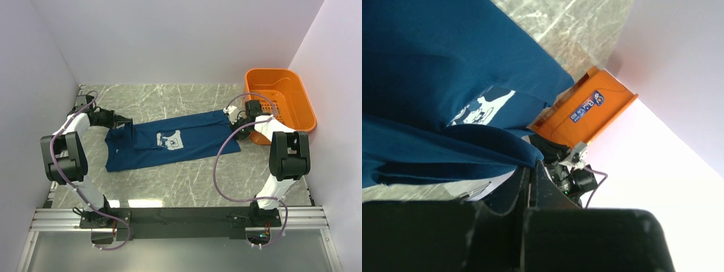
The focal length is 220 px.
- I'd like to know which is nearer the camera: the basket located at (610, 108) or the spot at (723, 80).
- Looks like the spot at (723, 80).
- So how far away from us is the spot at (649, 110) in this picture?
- Close to 90.7cm.
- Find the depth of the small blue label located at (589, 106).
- 68.8cm or so.
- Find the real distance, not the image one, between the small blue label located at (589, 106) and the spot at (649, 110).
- Around 36.7cm, point to point.
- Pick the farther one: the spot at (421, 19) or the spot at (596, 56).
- The spot at (596, 56), it's more distant.
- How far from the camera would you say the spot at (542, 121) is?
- It's roughly 73.3cm from the lens.
